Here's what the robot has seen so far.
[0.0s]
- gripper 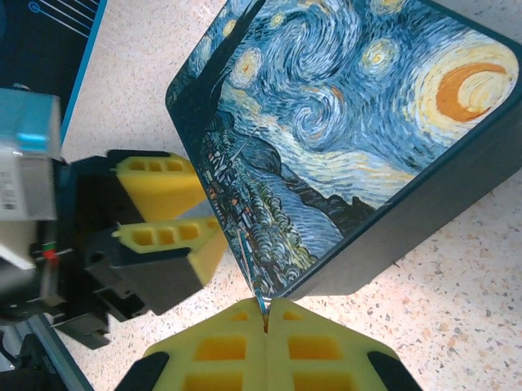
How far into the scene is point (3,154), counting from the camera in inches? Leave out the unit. 4.2
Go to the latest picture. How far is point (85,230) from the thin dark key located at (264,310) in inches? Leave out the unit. 5.1
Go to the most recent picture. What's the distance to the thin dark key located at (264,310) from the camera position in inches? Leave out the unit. 3.3
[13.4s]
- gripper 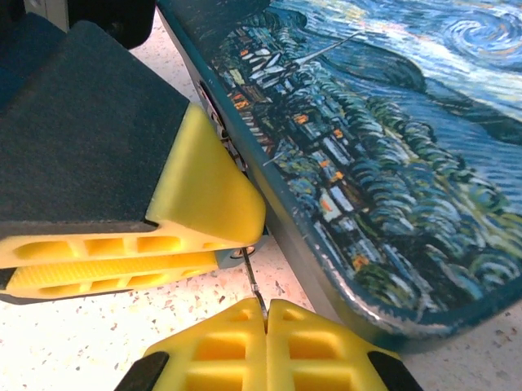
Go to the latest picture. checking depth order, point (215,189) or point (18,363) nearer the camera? point (215,189)
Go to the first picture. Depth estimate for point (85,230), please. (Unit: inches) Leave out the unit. 6.7
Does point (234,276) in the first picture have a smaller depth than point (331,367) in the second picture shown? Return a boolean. false
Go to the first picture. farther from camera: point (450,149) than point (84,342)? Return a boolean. false
